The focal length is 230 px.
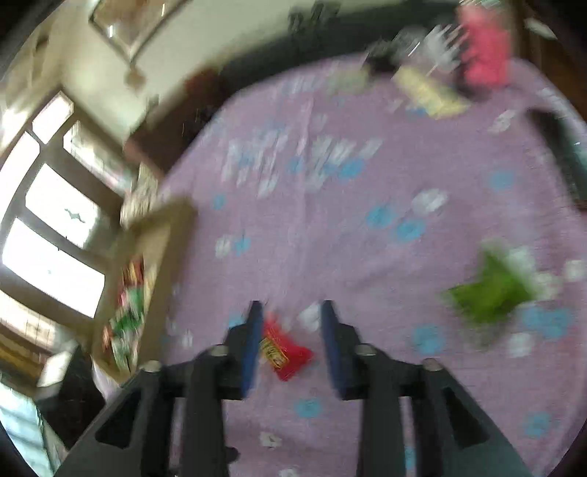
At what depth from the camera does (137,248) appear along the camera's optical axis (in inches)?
15.13

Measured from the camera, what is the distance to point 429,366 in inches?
2.47

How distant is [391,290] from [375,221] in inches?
2.47

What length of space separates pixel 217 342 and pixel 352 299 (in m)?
0.138

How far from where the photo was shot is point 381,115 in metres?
0.245

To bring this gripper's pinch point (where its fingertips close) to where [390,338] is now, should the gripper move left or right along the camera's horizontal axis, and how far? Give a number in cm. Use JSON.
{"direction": "right", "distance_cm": 6.7}

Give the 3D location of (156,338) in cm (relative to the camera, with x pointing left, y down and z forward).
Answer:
(17.7, 11.8, 23.8)

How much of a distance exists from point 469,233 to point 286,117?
0.345 meters

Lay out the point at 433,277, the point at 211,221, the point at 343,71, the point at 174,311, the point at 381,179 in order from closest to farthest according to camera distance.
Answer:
the point at 433,277 → the point at 381,179 → the point at 174,311 → the point at 211,221 → the point at 343,71

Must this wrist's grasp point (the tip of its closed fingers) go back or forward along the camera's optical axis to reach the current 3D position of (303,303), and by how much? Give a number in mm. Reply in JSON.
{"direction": "forward", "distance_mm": 53}

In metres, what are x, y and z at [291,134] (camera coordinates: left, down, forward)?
(0.000, -0.174, 0.314)

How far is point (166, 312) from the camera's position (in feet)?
0.856

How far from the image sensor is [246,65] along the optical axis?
1.137m

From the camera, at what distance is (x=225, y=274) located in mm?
241

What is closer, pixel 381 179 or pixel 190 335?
pixel 381 179

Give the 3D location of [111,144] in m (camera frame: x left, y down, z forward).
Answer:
(2.590, -1.492, 2.184)

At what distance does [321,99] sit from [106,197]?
10.658 feet

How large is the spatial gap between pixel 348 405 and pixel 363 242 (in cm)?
12.9

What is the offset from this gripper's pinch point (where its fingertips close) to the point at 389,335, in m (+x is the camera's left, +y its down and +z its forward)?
(-0.067, 0.025, 0.009)

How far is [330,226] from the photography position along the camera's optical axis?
20.5 centimetres

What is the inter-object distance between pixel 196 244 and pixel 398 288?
0.260 metres

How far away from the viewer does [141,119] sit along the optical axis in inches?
39.06

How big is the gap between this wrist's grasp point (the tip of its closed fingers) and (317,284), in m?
0.059

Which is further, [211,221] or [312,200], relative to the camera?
[211,221]

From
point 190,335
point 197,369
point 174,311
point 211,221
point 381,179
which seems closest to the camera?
point 197,369

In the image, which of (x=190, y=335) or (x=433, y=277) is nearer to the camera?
(x=433, y=277)

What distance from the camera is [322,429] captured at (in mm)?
123
